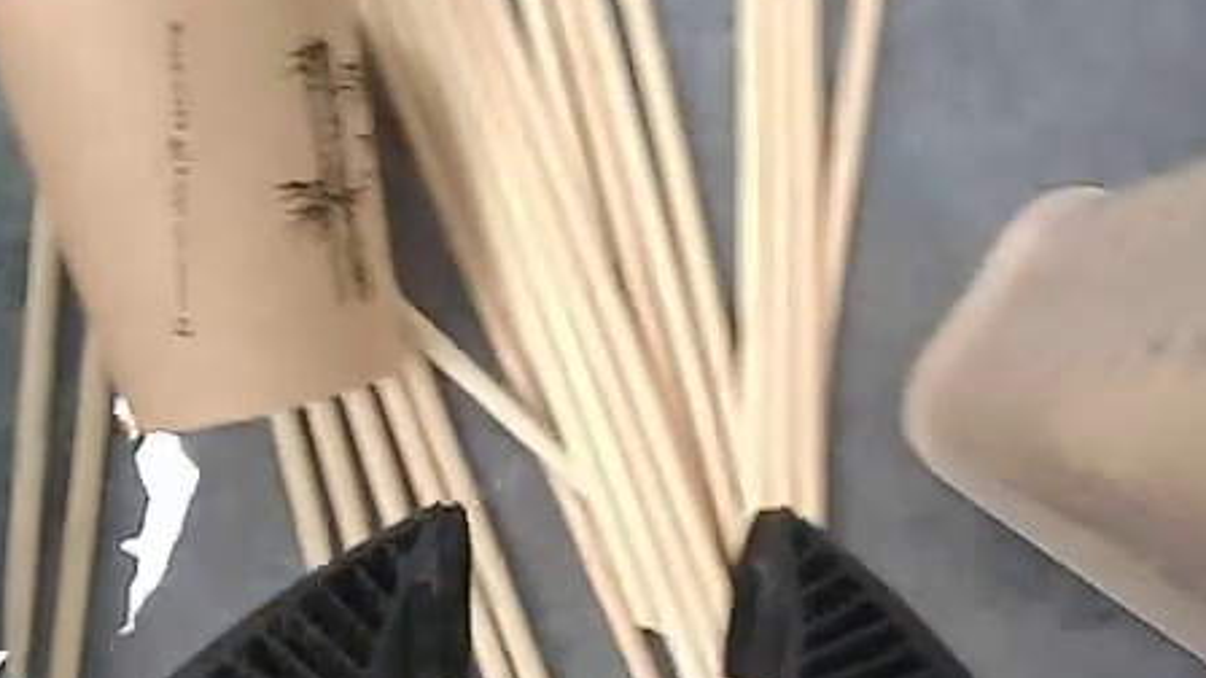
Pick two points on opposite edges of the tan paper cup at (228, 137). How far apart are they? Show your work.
True span ~ 5.8 cm
Endpoints: (42, 191), (365, 98)
Apparent span = sqrt((365 - 42)**2 + (191 - 98)**2) = 336 px
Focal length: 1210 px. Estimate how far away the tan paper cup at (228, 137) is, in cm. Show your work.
Depth = focal length * true span / apparent span = 1210 * 5.8 / 336 = 20.9 cm
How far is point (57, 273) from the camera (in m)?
0.271
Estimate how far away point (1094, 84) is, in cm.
26.8
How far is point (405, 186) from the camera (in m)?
0.273
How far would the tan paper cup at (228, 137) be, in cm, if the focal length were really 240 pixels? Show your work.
Depth = focal length * true span / apparent span = 240 * 5.8 / 336 = 4.1 cm
